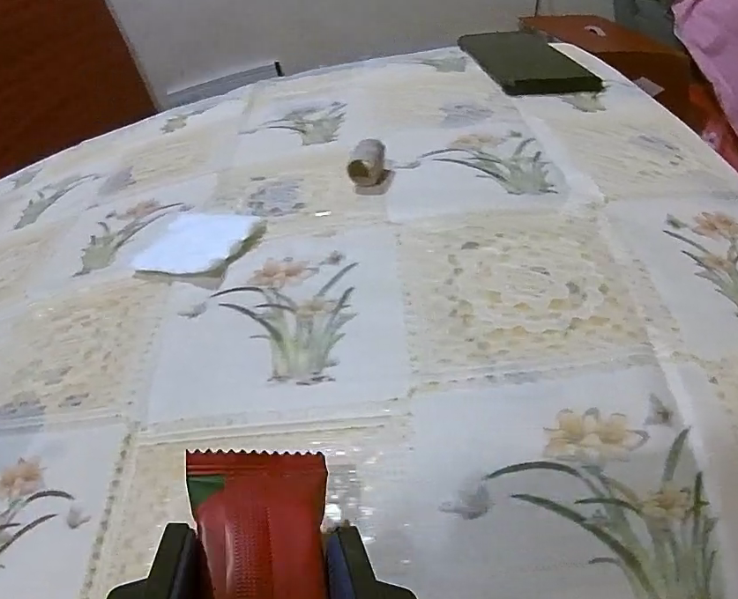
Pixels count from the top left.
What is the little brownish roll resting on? The flowered tablecloth
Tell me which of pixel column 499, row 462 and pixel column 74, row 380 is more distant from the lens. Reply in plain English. Of pixel column 499, row 462 and pixel column 74, row 380, the one sitting further away is pixel column 74, row 380.
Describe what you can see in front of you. A table covered with a cloth patterned in flowers and pale squares holds a white scrap, a small brownish roll and a dark flat rectangular object near the far edge. In the foreground, a red packet with a jagged top edge is between my dark gripper fingers. Beyond the table there is a pale wall, a reddish-brown panel on the left and some pink fabric on the right.
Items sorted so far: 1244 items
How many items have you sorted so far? I have sorted 1244 items so far.
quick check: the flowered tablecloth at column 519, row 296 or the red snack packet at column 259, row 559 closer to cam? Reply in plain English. Looking at the flowered tablecloth at column 519, row 296 and the red snack packet at column 259, row 559, the camera sits closer to the red snack packet.
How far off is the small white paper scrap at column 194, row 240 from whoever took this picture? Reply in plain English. The camera sees the small white paper scrap at column 194, row 240 at a depth of 271 mm.
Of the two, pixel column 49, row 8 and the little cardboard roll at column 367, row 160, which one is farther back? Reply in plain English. Checking pixel column 49, row 8 against the little cardboard roll at column 367, row 160, the farther from the camera turns out to be pixel column 49, row 8.
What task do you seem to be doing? Picking up or moving a red packet
